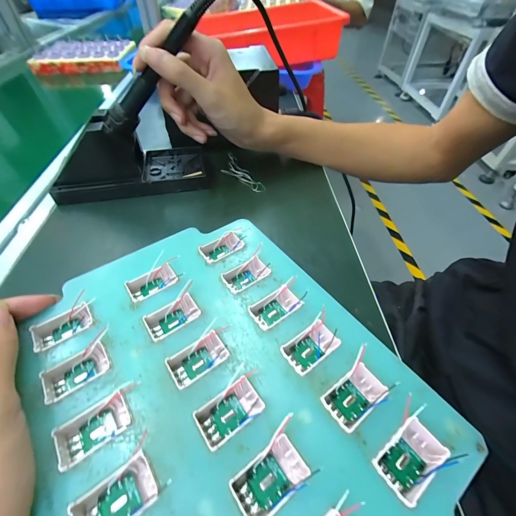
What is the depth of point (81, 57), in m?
0.630
